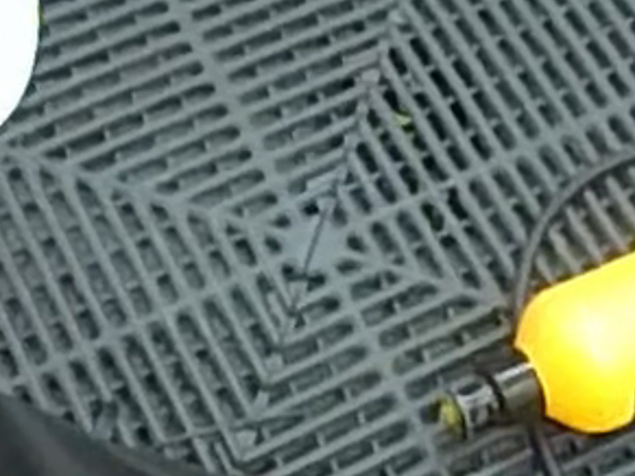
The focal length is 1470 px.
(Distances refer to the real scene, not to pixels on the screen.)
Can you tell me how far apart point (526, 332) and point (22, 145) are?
25.1 cm

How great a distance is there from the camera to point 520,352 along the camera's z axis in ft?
2.022

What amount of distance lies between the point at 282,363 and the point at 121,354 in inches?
2.82

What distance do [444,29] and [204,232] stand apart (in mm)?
162

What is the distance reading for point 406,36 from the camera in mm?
731

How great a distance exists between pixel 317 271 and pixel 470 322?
0.238ft

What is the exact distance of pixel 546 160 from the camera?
70.4 centimetres

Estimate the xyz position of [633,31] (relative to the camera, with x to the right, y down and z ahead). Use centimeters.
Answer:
(15.7, -10.2, 73.7)

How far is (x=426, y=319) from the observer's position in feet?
2.183

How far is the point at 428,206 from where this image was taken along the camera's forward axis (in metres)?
0.689

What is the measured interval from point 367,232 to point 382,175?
0.030 meters

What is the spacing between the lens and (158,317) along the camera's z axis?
2.156ft

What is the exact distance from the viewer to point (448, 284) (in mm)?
673

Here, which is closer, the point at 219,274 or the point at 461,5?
the point at 219,274

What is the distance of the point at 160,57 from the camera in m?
0.719

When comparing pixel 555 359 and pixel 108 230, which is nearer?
pixel 555 359

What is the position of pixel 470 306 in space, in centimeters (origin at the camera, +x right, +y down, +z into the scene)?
(6.9, 3.1, 66.8)

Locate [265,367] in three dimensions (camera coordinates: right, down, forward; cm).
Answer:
(-2.3, 5.8, 65.4)

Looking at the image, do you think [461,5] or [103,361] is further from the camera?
[461,5]

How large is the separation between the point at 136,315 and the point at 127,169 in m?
0.074

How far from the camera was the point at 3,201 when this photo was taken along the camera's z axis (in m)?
0.684
